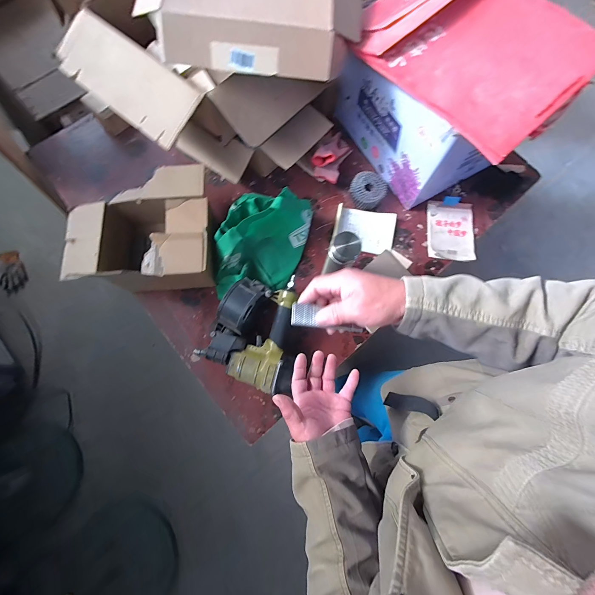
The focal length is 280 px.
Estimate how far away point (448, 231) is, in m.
0.84
